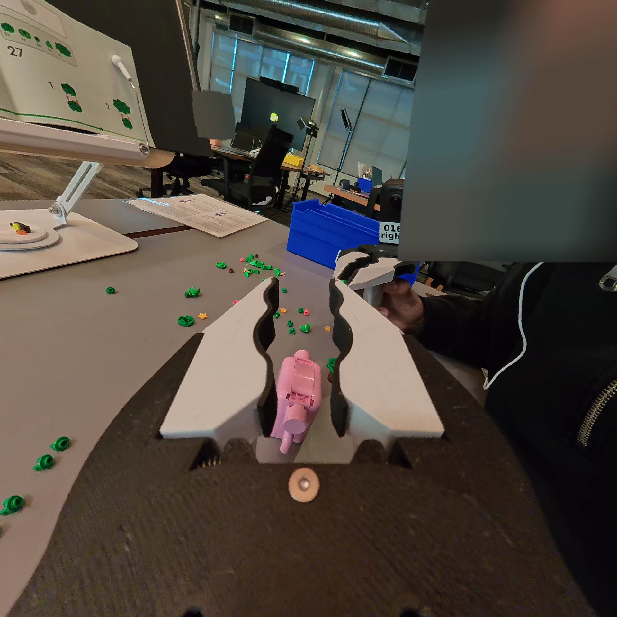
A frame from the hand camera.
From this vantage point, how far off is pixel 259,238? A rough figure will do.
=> 24 inches
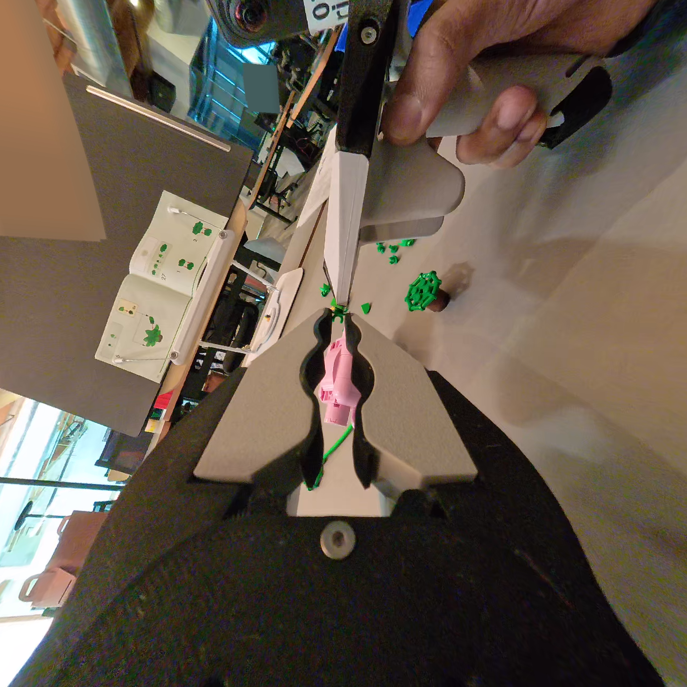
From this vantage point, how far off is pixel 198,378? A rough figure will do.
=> 68 inches
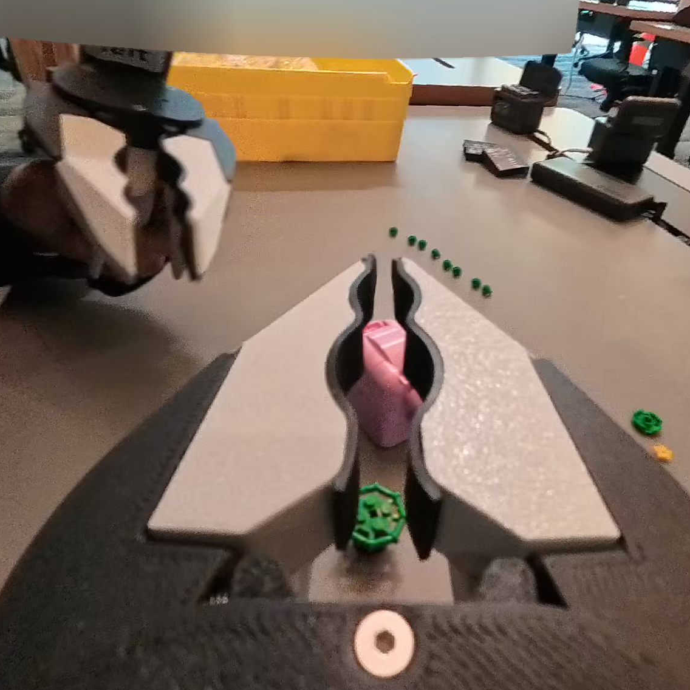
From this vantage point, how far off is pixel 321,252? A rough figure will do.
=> 16 inches
